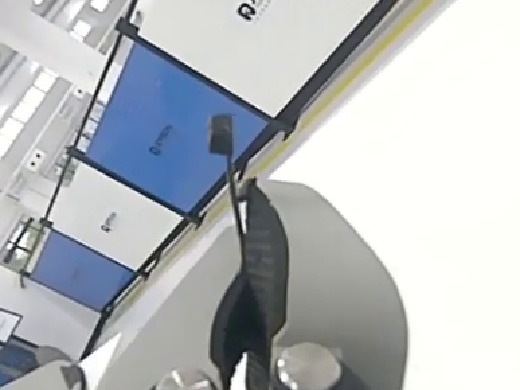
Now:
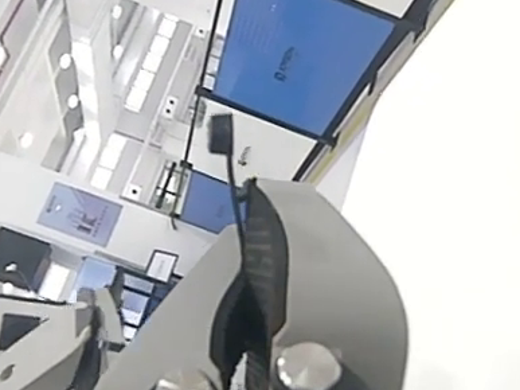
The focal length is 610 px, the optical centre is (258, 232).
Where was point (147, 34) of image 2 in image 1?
[22, 84]
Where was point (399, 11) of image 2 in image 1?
[273, 112]
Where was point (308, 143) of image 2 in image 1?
[174, 218]
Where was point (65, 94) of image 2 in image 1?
out of view
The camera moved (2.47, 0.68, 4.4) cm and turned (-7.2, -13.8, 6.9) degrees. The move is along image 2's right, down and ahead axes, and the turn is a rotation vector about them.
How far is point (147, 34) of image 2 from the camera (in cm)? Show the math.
Same point in image 1: (22, 84)
Lens distortion: small
With the camera's turn undone = (22, 84) rotated by (7.2, 13.8, -6.9) degrees = (154, 33)
Shift in x = 154 - 147 = 7 px, too small to triangulate
Estimated depth ~ 636.0 cm
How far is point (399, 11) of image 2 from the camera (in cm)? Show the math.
Same point in image 1: (273, 112)
Lens distortion: small
With the camera's turn undone = (273, 112) rotated by (7.2, 13.8, -6.9) degrees = (406, 14)
Shift in x = 406 - 399 = 7 px, too small to triangulate
Estimated depth ~ 303.3 cm
